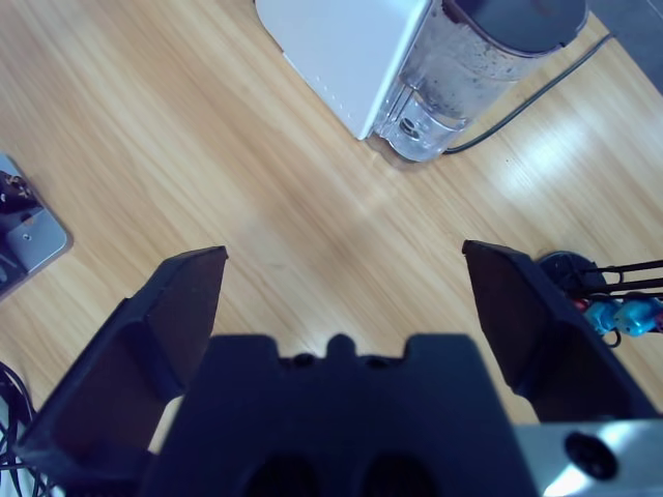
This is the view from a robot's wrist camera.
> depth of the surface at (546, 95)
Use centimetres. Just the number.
38.2
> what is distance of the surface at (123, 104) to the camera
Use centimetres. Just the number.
29.2
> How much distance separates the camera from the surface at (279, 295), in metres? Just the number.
0.292
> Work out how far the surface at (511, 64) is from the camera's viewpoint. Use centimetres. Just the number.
18.0
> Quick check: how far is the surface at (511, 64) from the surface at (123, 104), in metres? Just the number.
0.331
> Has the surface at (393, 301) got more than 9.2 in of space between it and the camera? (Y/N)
Y
